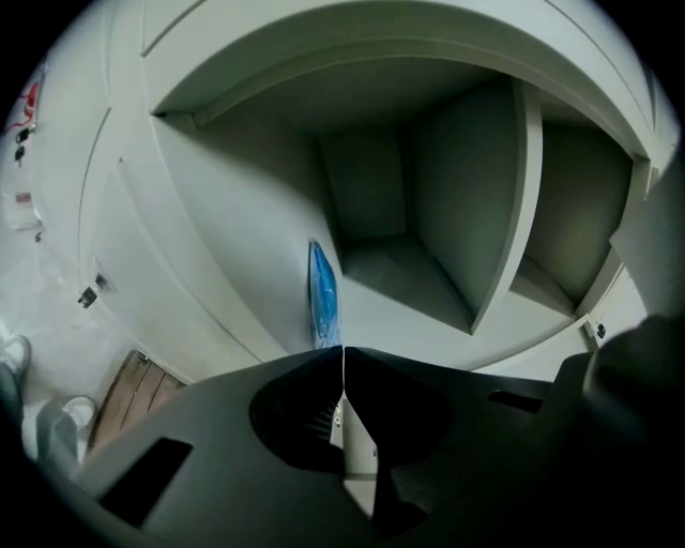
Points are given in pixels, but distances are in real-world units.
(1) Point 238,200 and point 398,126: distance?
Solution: About 440 mm
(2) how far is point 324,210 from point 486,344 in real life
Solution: About 345 mm
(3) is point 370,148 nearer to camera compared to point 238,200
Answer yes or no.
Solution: No
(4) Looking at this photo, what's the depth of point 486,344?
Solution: About 169 mm
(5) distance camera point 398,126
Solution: About 310 mm
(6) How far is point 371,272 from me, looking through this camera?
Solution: About 363 mm
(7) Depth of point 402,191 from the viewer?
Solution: About 412 mm
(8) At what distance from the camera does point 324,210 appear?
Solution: About 298 mm
